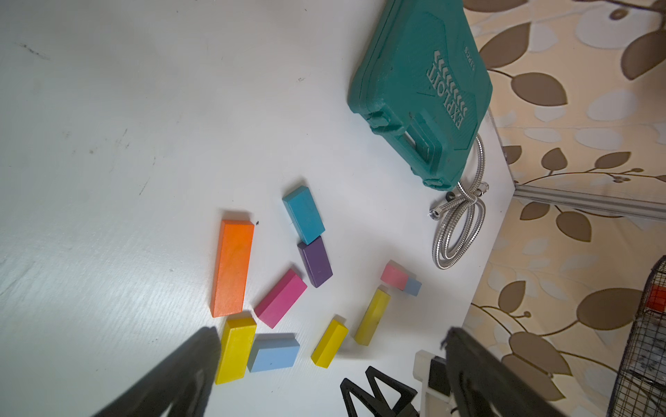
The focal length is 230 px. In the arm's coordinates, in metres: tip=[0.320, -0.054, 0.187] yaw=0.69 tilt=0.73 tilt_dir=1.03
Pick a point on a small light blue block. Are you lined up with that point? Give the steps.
Small light blue block: at (299, 203)
Spot straight below the gripper: (220, 231)
Gap right in the picture ≈ 0.083 m
Gap up in the picture ≈ 0.014 m
Picture right, in the arm's axes = (cos(yaw), sin(yaw)) = (cos(0.69), sin(0.69)) = (0.771, 0.637)
Picture up, in the arm's axes = (-sin(yaw), cos(yaw)) = (-0.637, 0.771)
Move = gap right · picture right + gap up · picture up = 0.083 · (0.771, 0.637) + 0.014 · (-0.637, 0.771) = (0.055, 0.064) m
New position = tip + move = (0.320, -0.054) + (0.055, 0.064) = (0.375, 0.010) m
Length of the move = √(0.055² + 0.064²) = 0.084 m
Lined up (within 0.02 m)? 0.084 ≥ 0.02, so no
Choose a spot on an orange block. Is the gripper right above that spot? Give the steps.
Orange block: at (237, 232)
Spot straight below the gripper: (220, 231)
Gap right in the picture ≈ 0.014 m
Gap up in the picture ≈ -0.002 m
Picture right, in the arm's axes = (cos(yaw), sin(yaw)) = (cos(0.69), sin(0.69)) = (0.771, 0.637)
Picture up, in the arm's axes = (-sin(yaw), cos(yaw)) = (-0.637, 0.771)
Move = gap right · picture right + gap up · picture up = 0.014 · (0.771, 0.637) + (-0.002) · (-0.637, 0.771) = (0.012, 0.007) m
New position = tip + move = (0.320, -0.054) + (0.012, 0.007) = (0.332, -0.047) m
Length of the move = √(0.012² + 0.007²) = 0.014 m
Lined up (within 0.02 m)? 0.014 < 0.02, so yes
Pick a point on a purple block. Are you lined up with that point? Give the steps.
Purple block: at (313, 252)
Spot straight below the gripper: (220, 231)
Gap right in the picture ≈ 0.102 m
Gap up in the picture ≈ -0.048 m
Picture right, in the arm's axes = (cos(yaw), sin(yaw)) = (cos(0.69), sin(0.69)) = (0.771, 0.637)
Picture up, in the arm's axes = (-sin(yaw), cos(yaw)) = (-0.637, 0.771)
Move = gap right · picture right + gap up · picture up = 0.102 · (0.771, 0.637) + (-0.048) · (-0.637, 0.771) = (0.109, 0.028) m
New position = tip + move = (0.320, -0.054) + (0.109, 0.028) = (0.429, -0.026) m
Length of the move = √(0.109² + 0.028²) = 0.113 m
Lined up (within 0.02 m)? 0.113 ≥ 0.02, so no
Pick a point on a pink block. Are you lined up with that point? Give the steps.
Pink block: at (285, 293)
Spot straight below the gripper: (220, 231)
Gap right in the picture ≈ 0.061 m
Gap up in the picture ≈ -0.084 m
Picture right, in the arm's axes = (cos(yaw), sin(yaw)) = (cos(0.69), sin(0.69)) = (0.771, 0.637)
Picture up, in the arm's axes = (-sin(yaw), cos(yaw)) = (-0.637, 0.771)
Move = gap right · picture right + gap up · picture up = 0.061 · (0.771, 0.637) + (-0.084) · (-0.637, 0.771) = (0.101, -0.026) m
New position = tip + move = (0.320, -0.054) + (0.101, -0.026) = (0.421, -0.080) m
Length of the move = √(0.101² + (-0.026)²) = 0.104 m
Lined up (within 0.02 m)? 0.104 ≥ 0.02, so no
